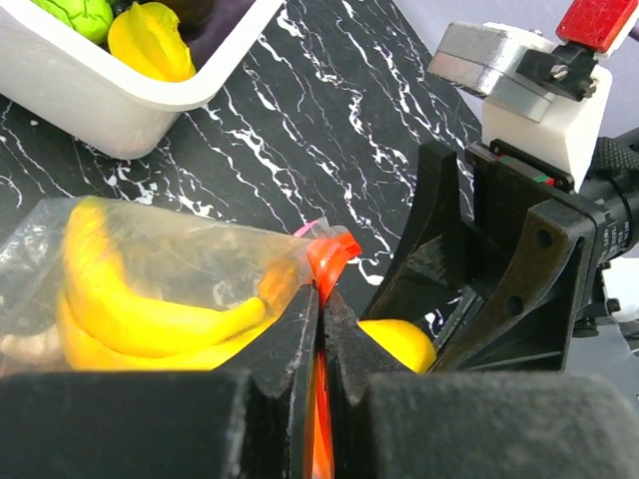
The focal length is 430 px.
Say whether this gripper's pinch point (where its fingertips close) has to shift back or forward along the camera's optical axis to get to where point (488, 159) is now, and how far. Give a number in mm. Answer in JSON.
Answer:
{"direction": "forward", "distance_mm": 57}

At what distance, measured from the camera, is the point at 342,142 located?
0.531 metres

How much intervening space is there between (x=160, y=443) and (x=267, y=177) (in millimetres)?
435

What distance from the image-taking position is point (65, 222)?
337 mm

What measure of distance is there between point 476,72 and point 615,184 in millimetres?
100

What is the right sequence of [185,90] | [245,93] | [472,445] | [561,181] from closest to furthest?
[472,445], [561,181], [185,90], [245,93]

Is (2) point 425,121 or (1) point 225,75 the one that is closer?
(1) point 225,75

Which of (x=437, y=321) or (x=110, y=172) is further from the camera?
(x=437, y=321)

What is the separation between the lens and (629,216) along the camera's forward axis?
20.4 cm

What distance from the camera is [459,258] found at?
254 mm

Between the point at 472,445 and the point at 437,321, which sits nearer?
the point at 472,445

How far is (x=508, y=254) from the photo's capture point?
21.8 centimetres

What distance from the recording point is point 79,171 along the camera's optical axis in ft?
1.181

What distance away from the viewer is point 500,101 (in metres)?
0.162

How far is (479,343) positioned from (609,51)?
0.123m

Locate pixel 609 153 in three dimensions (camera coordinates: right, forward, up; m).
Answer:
(0.146, 0.213, 0.043)

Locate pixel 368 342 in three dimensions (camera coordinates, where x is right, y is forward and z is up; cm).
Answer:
(1.1, 9.4, -2.3)

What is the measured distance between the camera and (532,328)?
202 millimetres

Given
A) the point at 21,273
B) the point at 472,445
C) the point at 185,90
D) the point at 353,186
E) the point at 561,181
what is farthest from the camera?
the point at 353,186

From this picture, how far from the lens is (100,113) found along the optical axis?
11.93 inches

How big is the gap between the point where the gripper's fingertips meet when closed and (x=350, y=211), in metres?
0.360

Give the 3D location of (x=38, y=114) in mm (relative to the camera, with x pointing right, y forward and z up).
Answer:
(-220, 339, 98)

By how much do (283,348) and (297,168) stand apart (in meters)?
0.403

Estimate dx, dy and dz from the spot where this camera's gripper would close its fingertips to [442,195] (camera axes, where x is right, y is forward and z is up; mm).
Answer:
(64, 76, 43)

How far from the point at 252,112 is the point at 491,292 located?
330 millimetres

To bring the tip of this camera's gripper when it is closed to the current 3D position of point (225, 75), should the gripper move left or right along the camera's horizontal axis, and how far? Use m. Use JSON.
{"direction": "left", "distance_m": 0.063}

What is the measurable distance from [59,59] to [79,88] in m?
0.024
